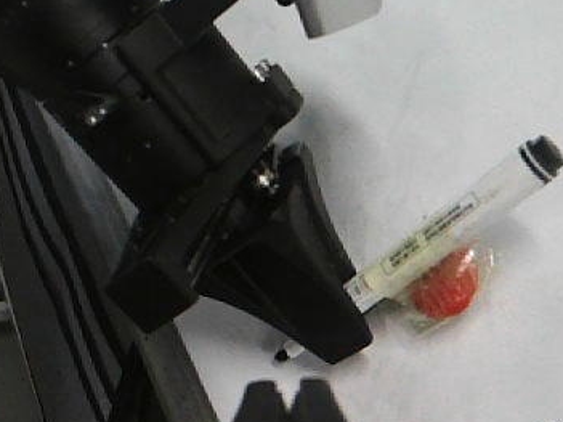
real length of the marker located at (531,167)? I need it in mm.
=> 92 mm
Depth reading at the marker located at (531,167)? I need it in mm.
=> 266 mm
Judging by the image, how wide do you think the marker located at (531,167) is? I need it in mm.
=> 14 mm
